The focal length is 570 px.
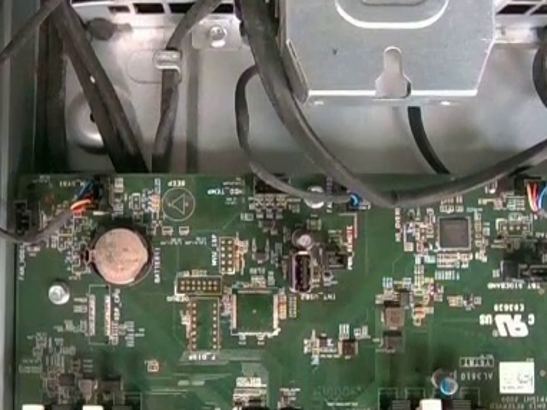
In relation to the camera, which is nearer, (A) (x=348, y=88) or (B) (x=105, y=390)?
(A) (x=348, y=88)

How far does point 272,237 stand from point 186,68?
0.077m

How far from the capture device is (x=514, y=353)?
213 mm

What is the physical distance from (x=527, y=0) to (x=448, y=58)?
103mm

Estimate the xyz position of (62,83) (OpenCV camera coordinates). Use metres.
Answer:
(-0.085, -0.049, 0.224)

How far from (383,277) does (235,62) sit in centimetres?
10.2

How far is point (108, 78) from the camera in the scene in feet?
0.716

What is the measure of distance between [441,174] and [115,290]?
129 mm

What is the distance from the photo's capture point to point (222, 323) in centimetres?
20.8

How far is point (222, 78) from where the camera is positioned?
0.227 meters

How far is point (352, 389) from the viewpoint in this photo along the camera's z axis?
8.22 inches

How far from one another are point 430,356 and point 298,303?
0.052 meters

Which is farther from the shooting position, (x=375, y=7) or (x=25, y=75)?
(x=25, y=75)

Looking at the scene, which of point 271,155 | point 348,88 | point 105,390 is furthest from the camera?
point 271,155

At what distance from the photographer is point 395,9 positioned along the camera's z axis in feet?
0.435

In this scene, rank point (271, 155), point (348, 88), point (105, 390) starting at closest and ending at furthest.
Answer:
point (348, 88) → point (105, 390) → point (271, 155)

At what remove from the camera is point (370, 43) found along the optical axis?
132 millimetres

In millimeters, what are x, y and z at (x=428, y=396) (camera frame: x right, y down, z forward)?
(57, 70, 210)

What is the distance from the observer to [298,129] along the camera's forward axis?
15.2 cm

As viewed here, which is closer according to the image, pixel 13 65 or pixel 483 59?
pixel 483 59

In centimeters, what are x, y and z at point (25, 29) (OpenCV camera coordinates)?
(-8.5, -6.0, 18.9)

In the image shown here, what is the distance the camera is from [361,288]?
8.31 inches

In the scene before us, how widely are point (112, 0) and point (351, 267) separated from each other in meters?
0.131
